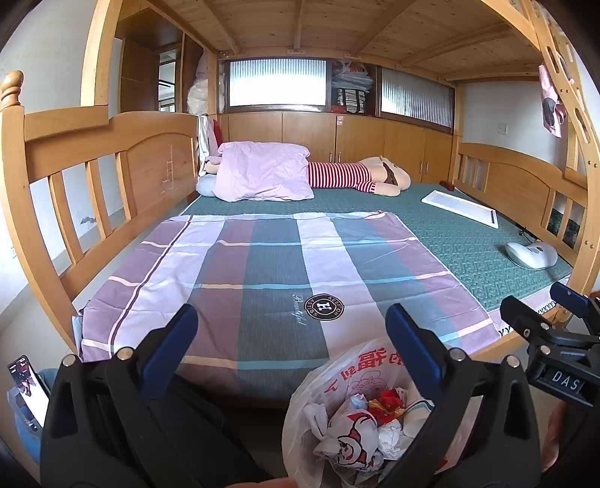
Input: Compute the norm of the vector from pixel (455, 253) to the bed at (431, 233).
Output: 16.4 centimeters
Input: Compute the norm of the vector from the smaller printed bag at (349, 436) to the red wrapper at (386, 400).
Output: 10.3 centimeters
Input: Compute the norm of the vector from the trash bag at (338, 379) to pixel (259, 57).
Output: 179.9 centimeters
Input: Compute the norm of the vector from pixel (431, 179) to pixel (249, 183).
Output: 150.9 centimeters
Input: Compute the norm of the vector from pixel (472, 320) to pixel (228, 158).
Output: 119.6 centimeters
